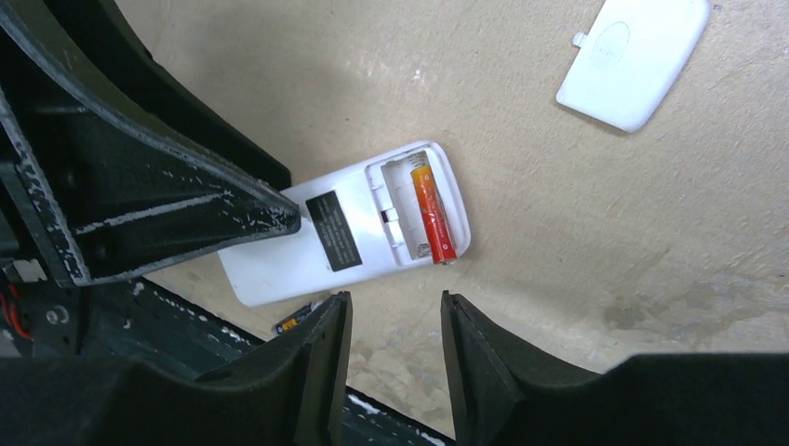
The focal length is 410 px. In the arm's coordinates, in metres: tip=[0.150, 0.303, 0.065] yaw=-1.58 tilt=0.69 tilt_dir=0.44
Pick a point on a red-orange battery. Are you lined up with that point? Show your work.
Red-orange battery: pixel (434, 218)
Where the gripper would land if it went straight down: (424, 271)
Gap right in the image ≈ 0.006 m
Gap up in the image ≈ 0.026 m
Image right, in the arm's axes = (cos(yaw), sin(yaw)) = (cos(-1.58), sin(-1.58)) = (-0.009, -1.000)
Image up, in the arm's axes = (-sin(yaw), cos(yaw)) = (1.000, -0.009)
Move = gap right · image right + gap up · image up = 0.006 · (-0.009, -1.000) + 0.026 · (1.000, -0.009) = (0.026, -0.006) m
Goal = tip + move = (0.150, 0.303) + (0.026, -0.006) = (0.176, 0.297) m
Distance to move = √(0.026² + (-0.006)²) = 0.027 m
Lined up (within 0.02 m)? 0.027 ≥ 0.02, so no
